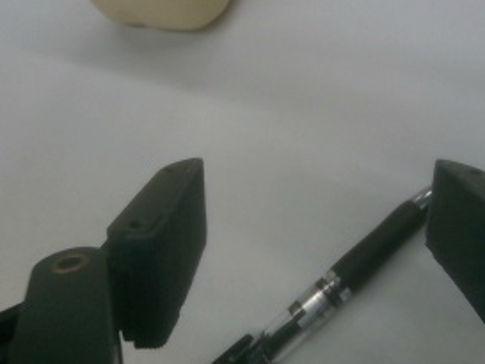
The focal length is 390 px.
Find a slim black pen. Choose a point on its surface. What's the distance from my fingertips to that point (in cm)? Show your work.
Where the fingertips would meet: pixel (312, 180), depth ≈ 11.2 cm
Slim black pen: pixel (254, 354), depth ≈ 13.1 cm
Ahead = object depth - fingertip depth = 13.1 - 11.2 = 1.9 cm
Right of the fingertips ≈ -1.8 cm
Down from the fingertips ≈ 6.1 cm
Distance = sqrt(ahead^2 + right^2 + down^2) = sqrt(1.9^2 + (-1.8)^2 + 6.1^2) = 6.6 cm
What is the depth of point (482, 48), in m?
0.178
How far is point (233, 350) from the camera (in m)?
0.135
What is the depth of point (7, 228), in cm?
18.5
